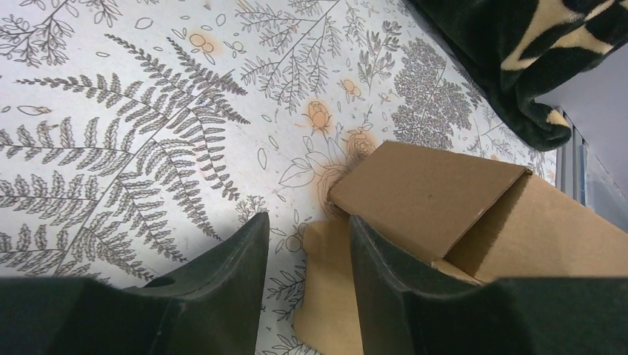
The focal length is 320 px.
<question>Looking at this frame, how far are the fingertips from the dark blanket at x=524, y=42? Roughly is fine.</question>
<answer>Around 30 cm to the dark blanket at x=524, y=42.</answer>
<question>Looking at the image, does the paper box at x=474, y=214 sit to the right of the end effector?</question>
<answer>Yes</answer>
